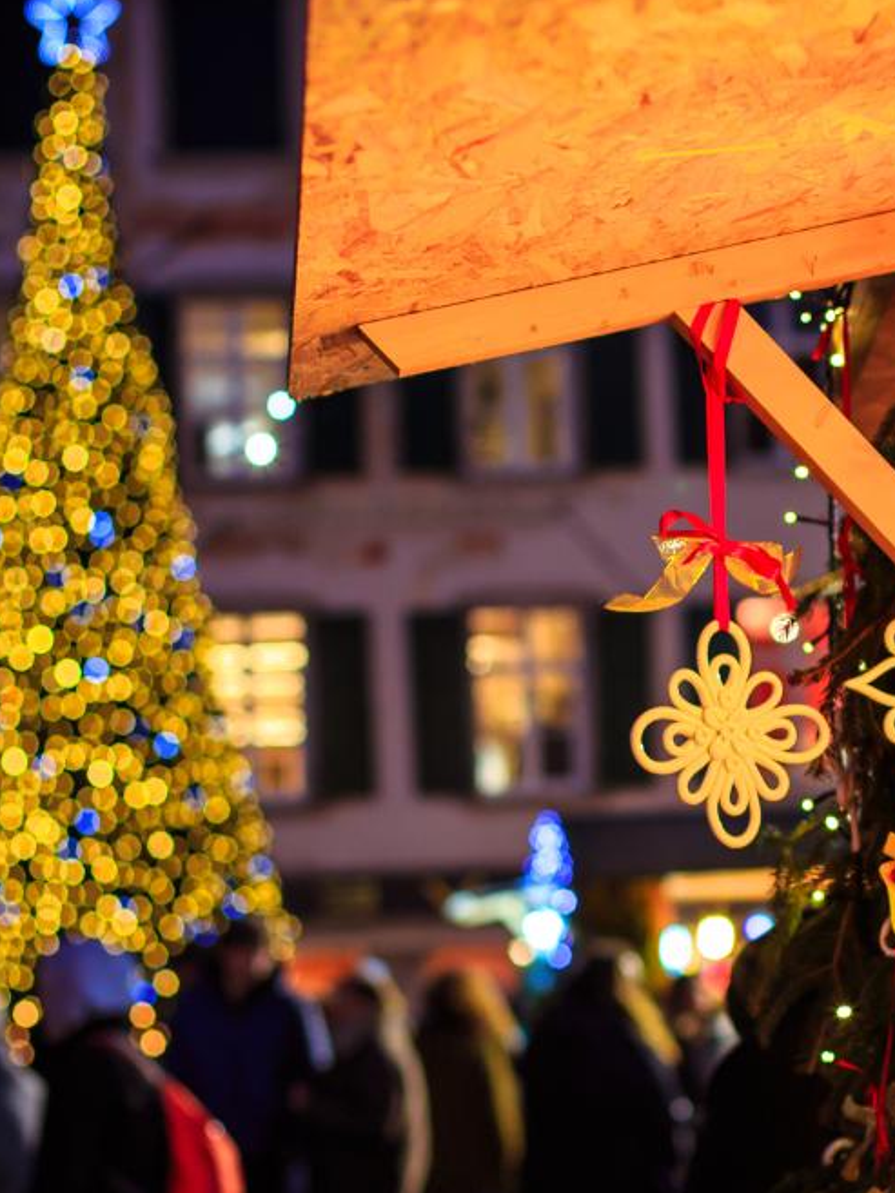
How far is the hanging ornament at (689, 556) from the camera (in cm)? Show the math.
Opposite edges: (606, 605), (795, 597)
True size ~ 28.3 cm
Apparent size = sqrt((795 - 606)**2 + (605 - 597)**2) = 189 px
Focal length ~ 2770 px
Distance from the camera = focal length * true size / apparent size = 2770 * 28.3 / 189 = 414.8 cm
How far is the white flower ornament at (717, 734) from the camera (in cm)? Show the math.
Opposite edges: (671, 675), (790, 791)
True size ~ 25.0 cm
Apparent size = sqrt((790 - 671)**2 + (791 - 675)**2) = 166 px
Distance from the camera = focal length * true size / apparent size = 2770 * 25.0 / 166 = 417.2 cm
